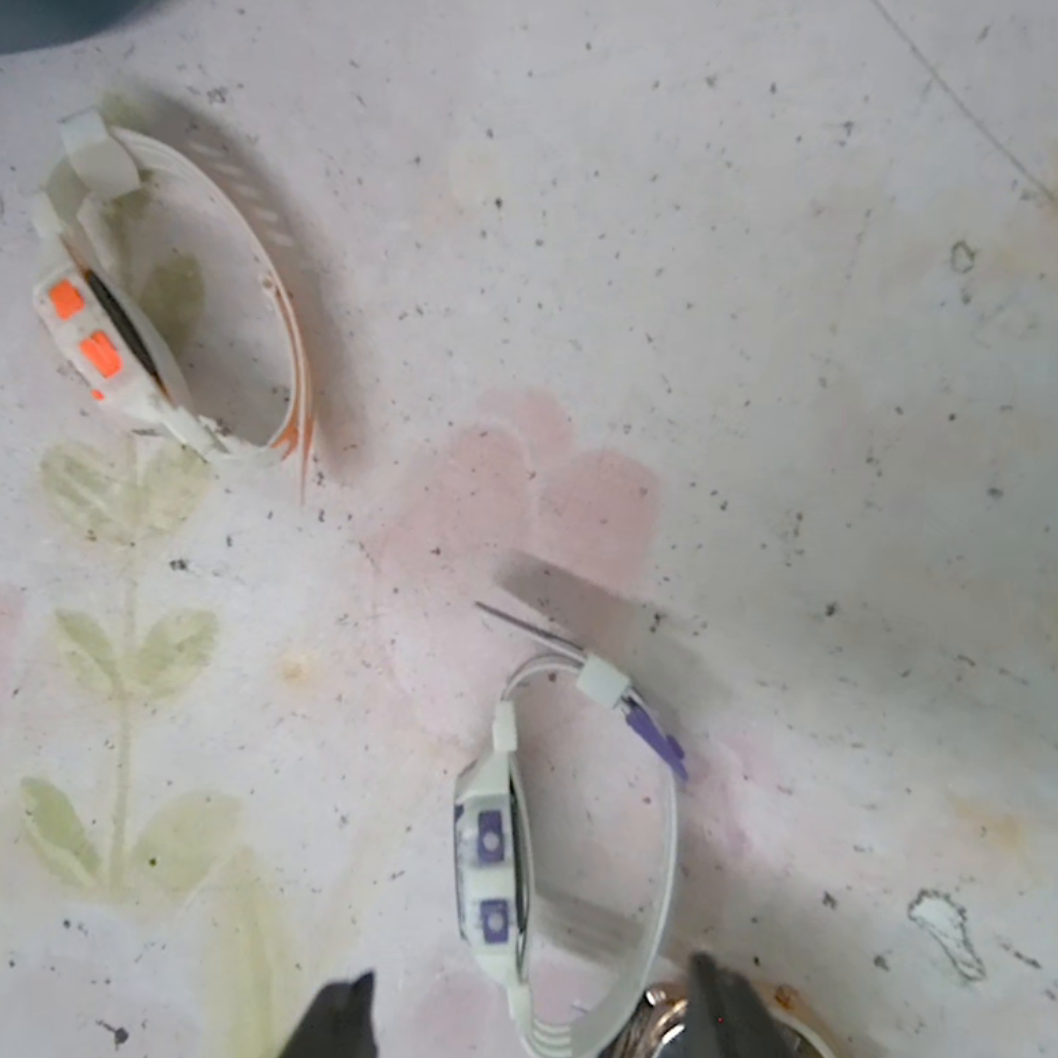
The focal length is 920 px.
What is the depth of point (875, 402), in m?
0.164
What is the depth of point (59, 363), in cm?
19.3
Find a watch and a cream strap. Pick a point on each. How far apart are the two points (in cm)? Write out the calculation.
Watch: at (492, 840), depth ≈ 15.3 cm
Cream strap: at (101, 329), depth ≈ 15.6 cm
Difference in the image plane ≈ 10.4 cm
Depth difference = 15.6 - 15.3 = 0.3 cm
Total distance = √(difference in the image plane² + depth difference²) = √(10.4² + 0.3²) = 10.4 cm
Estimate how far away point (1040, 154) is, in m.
0.156
